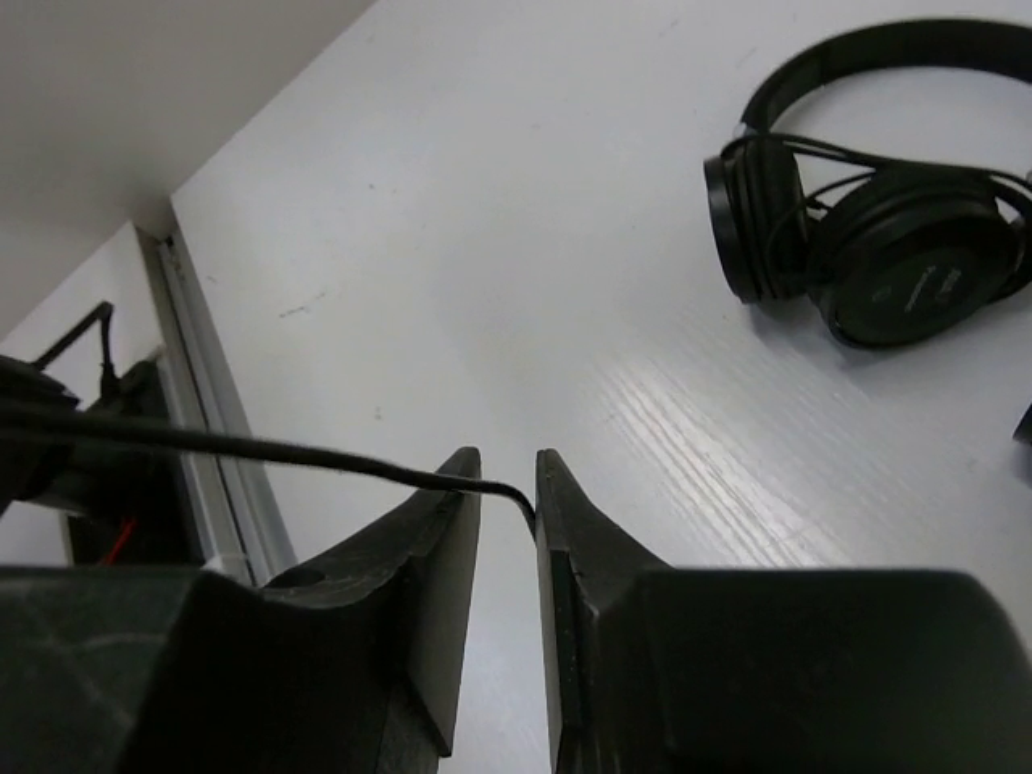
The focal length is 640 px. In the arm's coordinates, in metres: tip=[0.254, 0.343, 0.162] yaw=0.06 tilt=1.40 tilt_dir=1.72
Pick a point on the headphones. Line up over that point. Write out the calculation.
Headphones: pixel (897, 262)
Spot straight below the gripper: (665, 579)
Error right in the picture ≈ 0.106 m
Error up in the picture ≈ 0.088 m
Picture right, in the arm's axes = (cos(yaw), sin(yaw)) = (cos(0.06), sin(0.06)) = (0.998, 0.060)
Picture up, in the arm's axes = (-sin(yaw), cos(yaw)) = (-0.060, 0.998)
Move = error right · picture right + error up · picture up = 0.106 · (0.998, 0.060) + 0.088 · (-0.060, 0.998) = (0.101, 0.094) m
Target = tip + move = (0.254, 0.343) + (0.101, 0.094) = (0.355, 0.437) m
Length of the move = √(0.101² + 0.094²) = 0.138 m
Lined up to begin with (within 0.02 m)? 0.138 ≥ 0.02, so no
